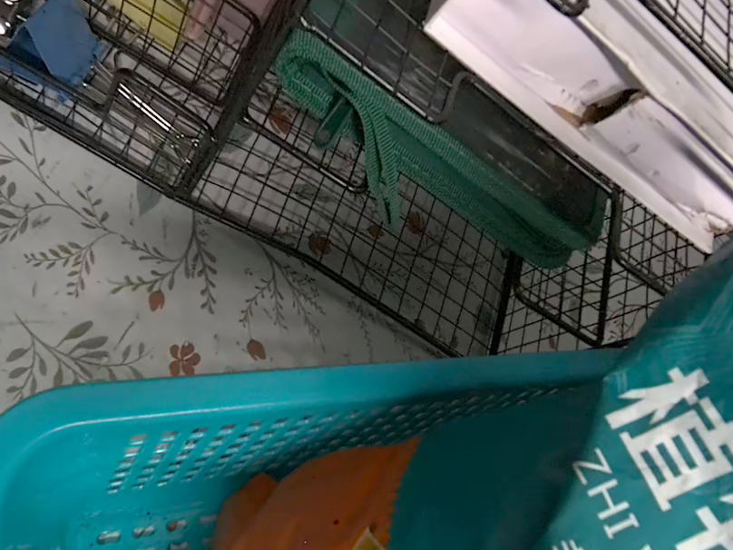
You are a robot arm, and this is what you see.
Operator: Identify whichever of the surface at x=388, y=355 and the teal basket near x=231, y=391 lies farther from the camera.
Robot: Farther: the surface at x=388, y=355
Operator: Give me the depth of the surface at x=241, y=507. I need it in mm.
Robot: Looks like 267 millimetres.
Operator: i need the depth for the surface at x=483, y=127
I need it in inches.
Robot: Depth: 11.3 inches.
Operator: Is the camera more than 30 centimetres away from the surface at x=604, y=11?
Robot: no
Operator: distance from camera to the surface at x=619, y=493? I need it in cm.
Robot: Close to 16.1 centimetres.
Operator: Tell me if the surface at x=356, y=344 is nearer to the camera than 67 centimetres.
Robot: yes
